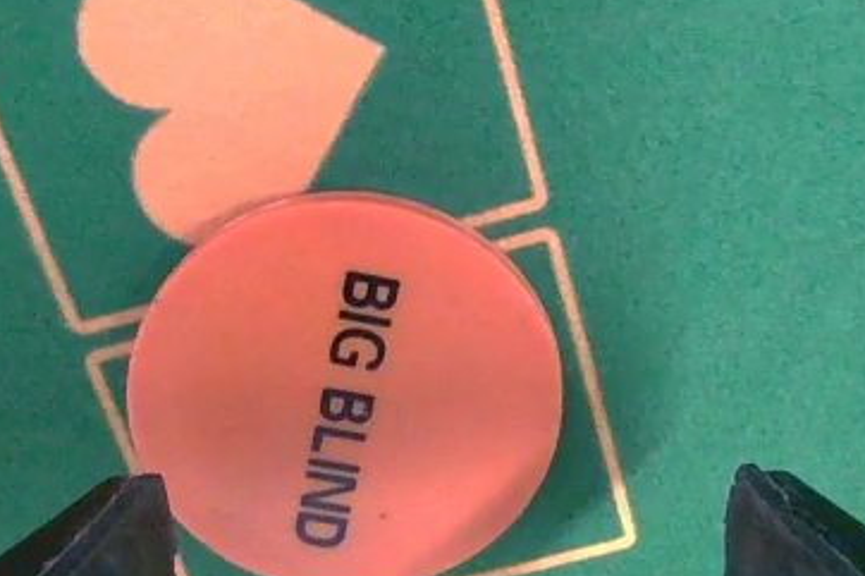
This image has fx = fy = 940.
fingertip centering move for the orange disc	Left 0.011 metres, then up 0.010 metres
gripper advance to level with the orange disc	0.015 metres
